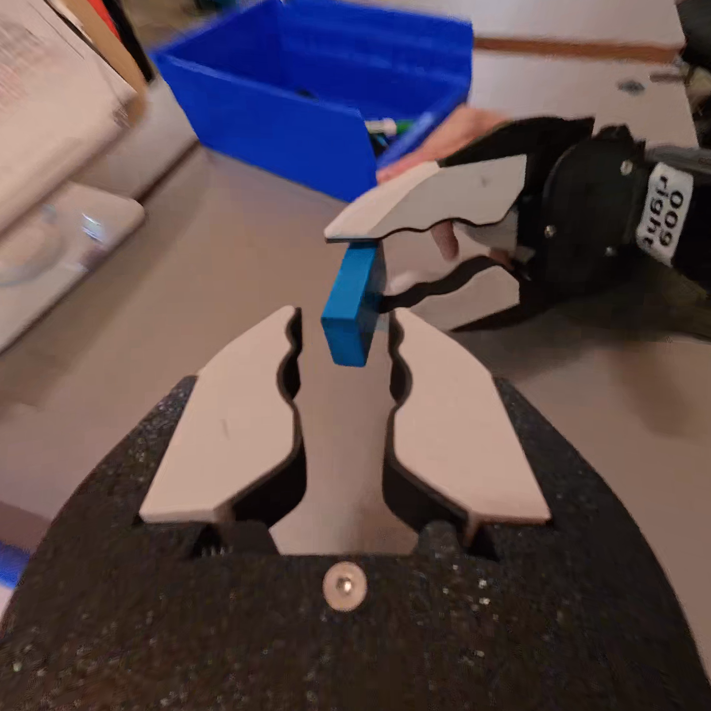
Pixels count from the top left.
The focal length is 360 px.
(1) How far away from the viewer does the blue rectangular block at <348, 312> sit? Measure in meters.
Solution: 0.136 meters
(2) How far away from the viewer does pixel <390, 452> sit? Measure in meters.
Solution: 0.074 meters
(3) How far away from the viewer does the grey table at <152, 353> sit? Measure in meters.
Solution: 0.300 meters
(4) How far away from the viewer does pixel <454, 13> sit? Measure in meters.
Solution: 0.599 meters
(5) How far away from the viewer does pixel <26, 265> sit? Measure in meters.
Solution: 0.347 meters
